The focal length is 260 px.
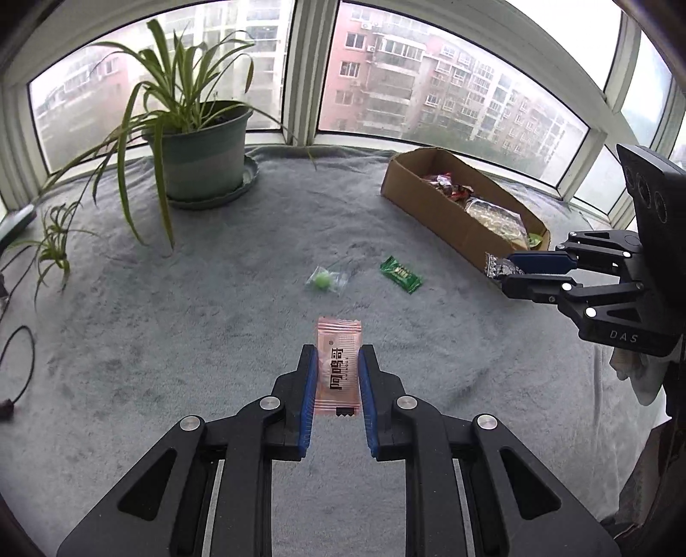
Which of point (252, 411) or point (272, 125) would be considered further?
point (272, 125)

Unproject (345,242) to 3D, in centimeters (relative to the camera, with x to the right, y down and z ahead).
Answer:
(0.9, -4.9, 30.7)

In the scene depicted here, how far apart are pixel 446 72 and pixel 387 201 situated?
33.4 cm

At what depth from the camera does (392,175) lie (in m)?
0.345

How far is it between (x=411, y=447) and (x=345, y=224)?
0.292 meters

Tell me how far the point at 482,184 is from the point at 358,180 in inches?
8.88

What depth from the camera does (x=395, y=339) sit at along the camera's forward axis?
0.785ft

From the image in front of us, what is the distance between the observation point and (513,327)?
0.271 meters

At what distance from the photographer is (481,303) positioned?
285 millimetres

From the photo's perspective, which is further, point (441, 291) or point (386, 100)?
point (386, 100)

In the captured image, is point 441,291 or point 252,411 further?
point 441,291

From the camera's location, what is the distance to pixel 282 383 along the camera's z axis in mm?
91

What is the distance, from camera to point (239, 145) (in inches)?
11.21

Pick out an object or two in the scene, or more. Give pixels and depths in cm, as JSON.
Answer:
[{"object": "green packet", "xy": [401, 274], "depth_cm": 28.5}, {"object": "potted spider plant", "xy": [206, 149], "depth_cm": 24.5}, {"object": "pink snack packet", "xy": [337, 369], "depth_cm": 12.0}, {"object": "cardboard box", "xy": [428, 205], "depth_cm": 32.9}]

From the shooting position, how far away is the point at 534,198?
553 mm

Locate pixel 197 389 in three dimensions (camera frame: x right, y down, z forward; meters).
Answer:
(-0.115, 0.086, 0.182)

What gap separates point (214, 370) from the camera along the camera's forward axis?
0.195 meters

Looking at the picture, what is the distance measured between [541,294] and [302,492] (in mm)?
214
